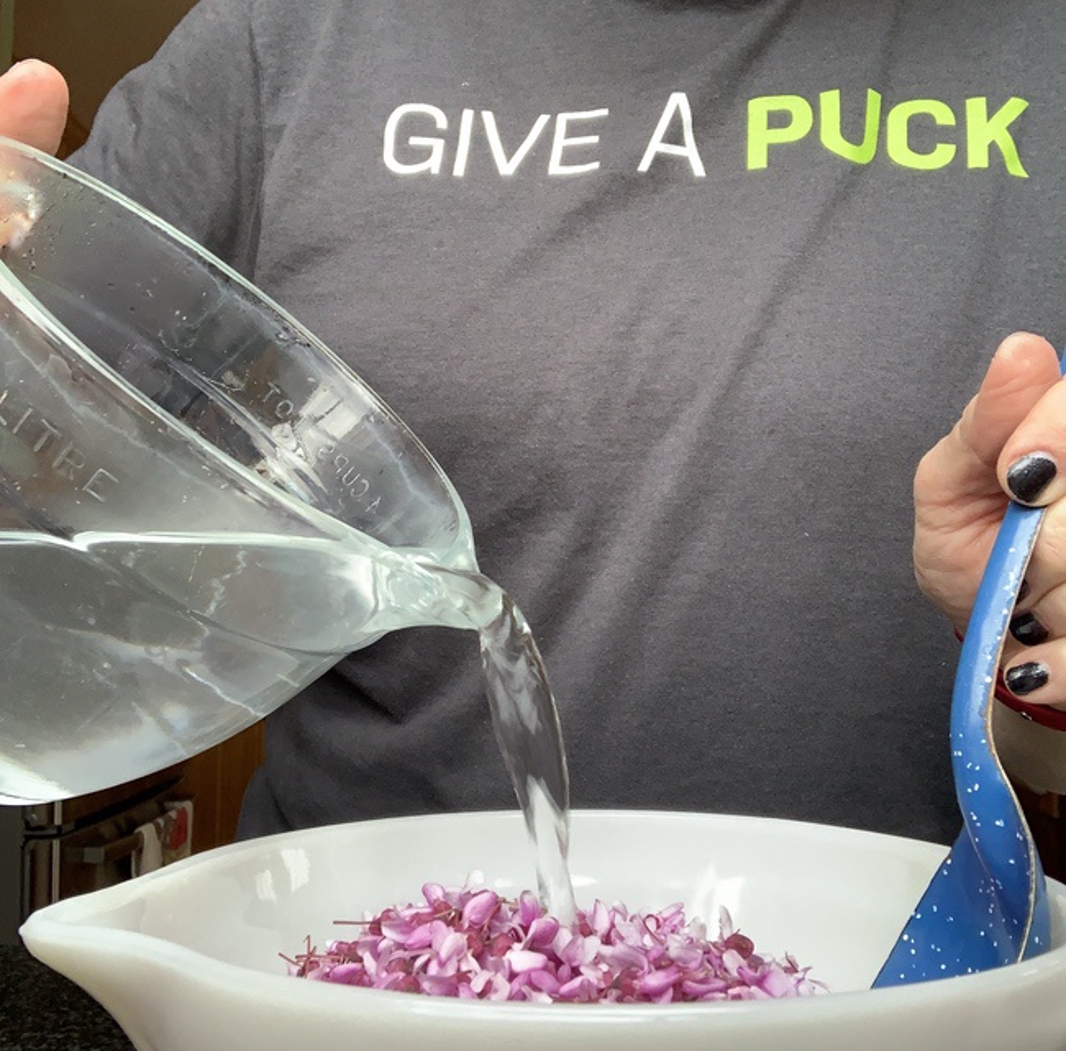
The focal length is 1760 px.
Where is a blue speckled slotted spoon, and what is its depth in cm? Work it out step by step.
Pixel: (996, 828)
Opposite edges: (966, 973), (1012, 504)
Apparent span = sqrt((1012 - 966)**2 + (973 - 504)**2) = 471 px
True span ~ 13.4 cm
Depth = focal length * true span / apparent span = 1760 * 13.4 / 471 = 50.1 cm
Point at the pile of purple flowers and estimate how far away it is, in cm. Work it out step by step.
Pixel: (550, 956)
Opposite edges: (289, 961), (820, 986)
Apparent span = sqrt((820 - 289)**2 + (986 - 961)**2) = 532 px
True span ~ 15.3 cm
Depth = focal length * true span / apparent span = 1760 * 15.3 / 532 = 50.6 cm
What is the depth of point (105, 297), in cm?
58.0
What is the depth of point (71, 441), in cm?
44.3
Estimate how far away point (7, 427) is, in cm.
44.9
